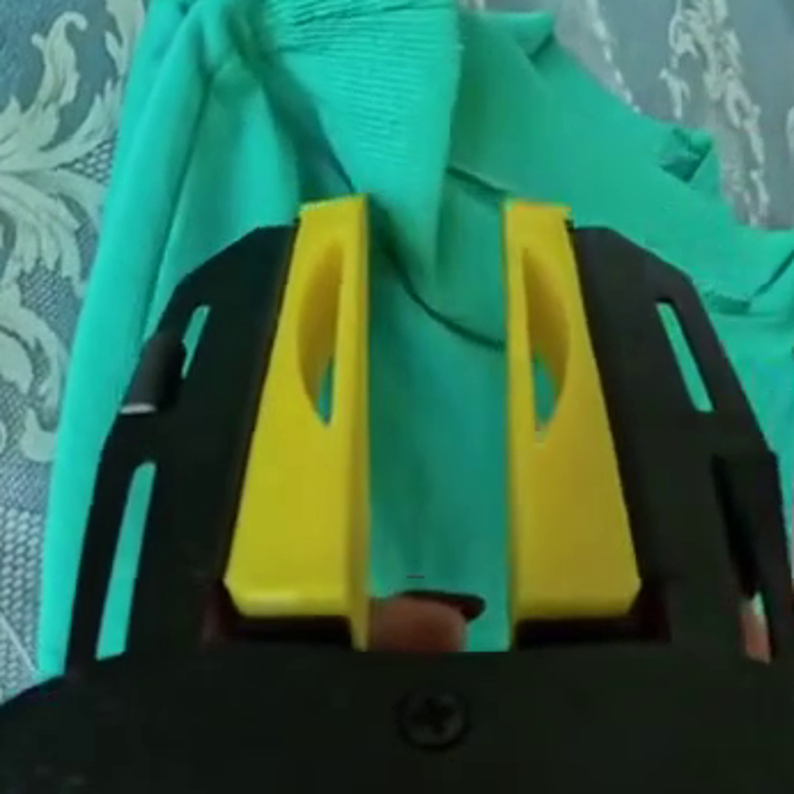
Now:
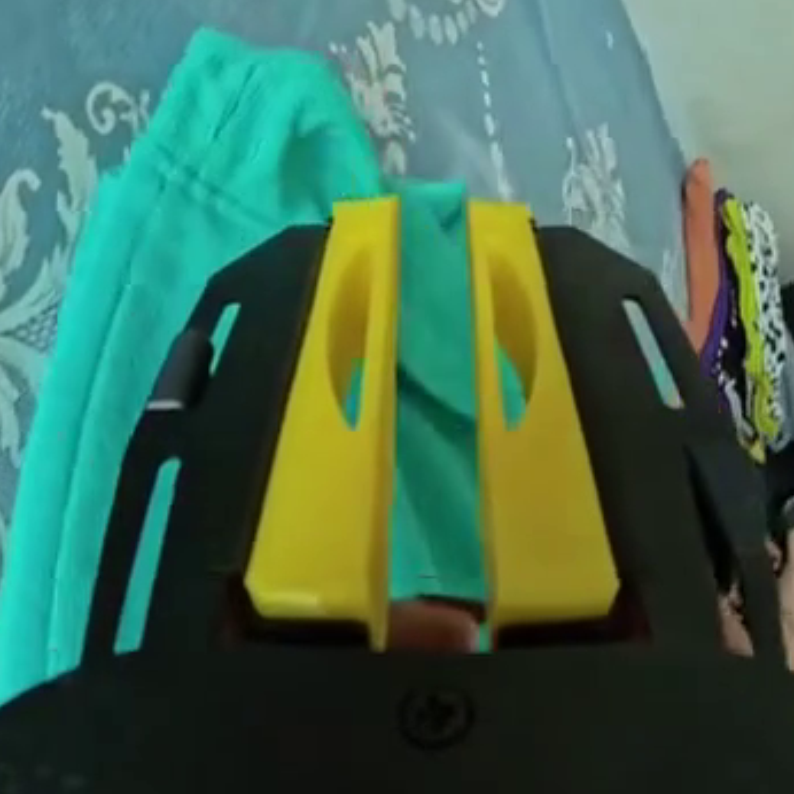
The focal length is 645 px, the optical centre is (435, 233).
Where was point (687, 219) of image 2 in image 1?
out of view
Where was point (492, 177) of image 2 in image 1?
[585, 17]
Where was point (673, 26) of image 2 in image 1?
out of view
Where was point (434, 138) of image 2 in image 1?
out of view
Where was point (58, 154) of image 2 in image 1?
out of view
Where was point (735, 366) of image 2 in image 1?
out of view
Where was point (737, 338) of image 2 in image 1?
out of view
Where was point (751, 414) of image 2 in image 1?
out of view
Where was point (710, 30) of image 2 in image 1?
out of view
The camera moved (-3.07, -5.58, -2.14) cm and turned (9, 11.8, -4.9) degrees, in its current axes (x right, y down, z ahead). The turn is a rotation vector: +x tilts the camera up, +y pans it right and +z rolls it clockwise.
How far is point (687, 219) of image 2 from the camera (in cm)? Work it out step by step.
Match in image 1: out of view, so can't triangulate
Depth ≈ 187.1 cm
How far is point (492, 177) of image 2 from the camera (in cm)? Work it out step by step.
Match in image 1: (585, 17)
Lens distortion: too large to triangulate
Depth ≈ 74.8 cm
